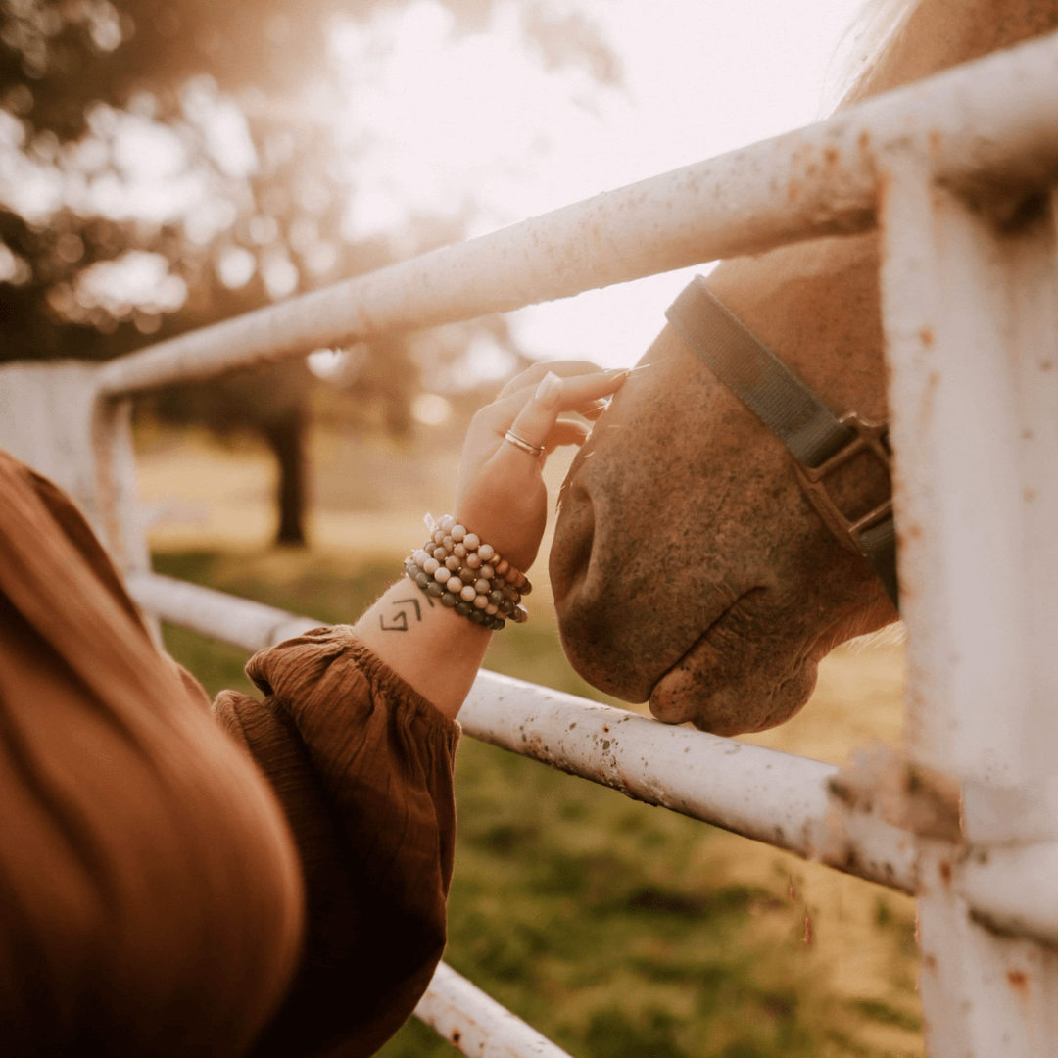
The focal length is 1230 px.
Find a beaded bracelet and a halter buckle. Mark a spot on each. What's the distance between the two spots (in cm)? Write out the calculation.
Beaded bracelet: pixel (468, 576), depth ≈ 71.1 cm
Halter buckle: pixel (839, 458), depth ≈ 68.8 cm
Gap across the image ≈ 21.9 cm
Depth gap = 71.1 - 68.8 = 2.3 cm
Distance = √(gap across the image² + depth gap²) = √(21.9² + 2.3²) = 22.0 cm
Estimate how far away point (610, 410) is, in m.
0.78
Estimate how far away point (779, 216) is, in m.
0.52
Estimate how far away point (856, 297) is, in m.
0.70
